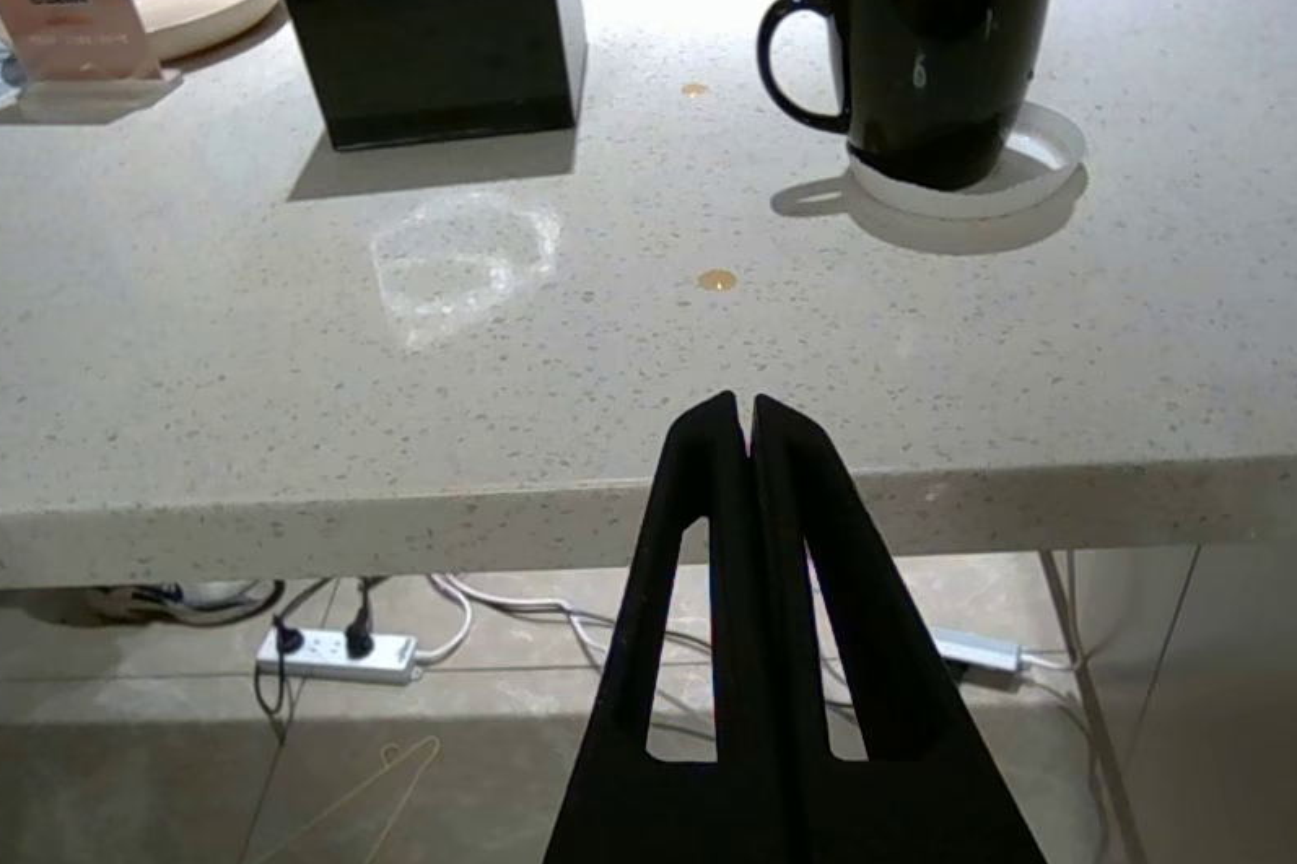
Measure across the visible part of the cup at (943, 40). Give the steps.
Physical span ≈ 10.8 cm
Edge pixels: (778, 1), (1036, 63)
Span in pixels = sqrt((1036 - 778)^2 + (63 - 1)^2) = 265 px
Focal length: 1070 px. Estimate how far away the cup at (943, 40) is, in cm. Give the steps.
Distance from the camera = focal length * physical span / span in pixels = 1070 * 10.8 / 265 = 43.6 cm
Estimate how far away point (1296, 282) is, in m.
0.381
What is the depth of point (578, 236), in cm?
45.7
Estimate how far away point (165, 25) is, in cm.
70.1
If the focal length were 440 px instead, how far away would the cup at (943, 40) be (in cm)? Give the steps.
Distance from the camera = focal length * physical span / span in pixels = 440 * 10.8 / 265 = 17.9 cm
